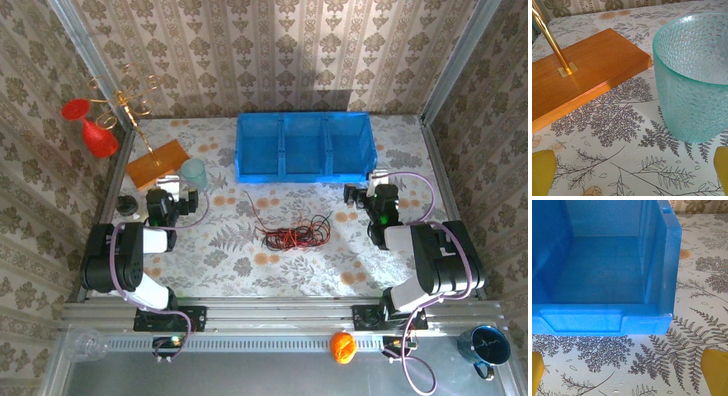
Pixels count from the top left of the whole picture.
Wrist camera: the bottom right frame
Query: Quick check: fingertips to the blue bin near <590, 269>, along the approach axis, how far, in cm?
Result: Roughly 17.9cm.
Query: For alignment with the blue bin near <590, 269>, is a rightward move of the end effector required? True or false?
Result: False.
